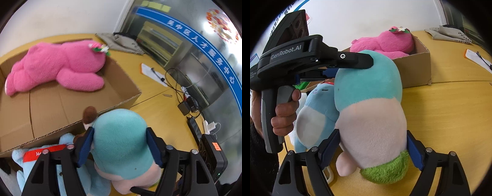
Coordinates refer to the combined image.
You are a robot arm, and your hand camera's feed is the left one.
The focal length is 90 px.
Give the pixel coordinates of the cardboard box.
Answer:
(60, 105)

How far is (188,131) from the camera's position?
33.9cm

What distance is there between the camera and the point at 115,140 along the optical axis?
95 millimetres

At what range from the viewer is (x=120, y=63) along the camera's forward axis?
438 mm

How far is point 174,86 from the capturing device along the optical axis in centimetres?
53.7

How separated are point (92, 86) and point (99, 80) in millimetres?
26

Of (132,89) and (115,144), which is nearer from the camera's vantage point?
(115,144)

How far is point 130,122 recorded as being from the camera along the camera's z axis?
0.106 m

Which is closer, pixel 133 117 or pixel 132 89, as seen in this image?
pixel 133 117

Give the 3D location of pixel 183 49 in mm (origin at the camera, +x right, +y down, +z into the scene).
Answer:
(490, -412, 491)

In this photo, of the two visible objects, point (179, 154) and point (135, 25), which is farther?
point (135, 25)

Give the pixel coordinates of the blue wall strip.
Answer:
(197, 40)

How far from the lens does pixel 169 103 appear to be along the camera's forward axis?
39.3 centimetres

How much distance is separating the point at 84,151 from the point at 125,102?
13.3cm

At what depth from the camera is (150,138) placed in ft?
0.311

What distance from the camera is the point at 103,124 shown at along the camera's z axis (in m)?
0.104

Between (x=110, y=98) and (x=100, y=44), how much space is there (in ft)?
0.520

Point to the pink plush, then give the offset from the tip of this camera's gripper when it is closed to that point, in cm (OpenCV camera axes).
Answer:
(60,67), offset (-15.4, -12.9, 6.5)

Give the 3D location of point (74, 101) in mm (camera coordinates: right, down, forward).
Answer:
(-118, -5, 223)

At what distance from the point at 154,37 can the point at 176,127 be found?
29.87 inches
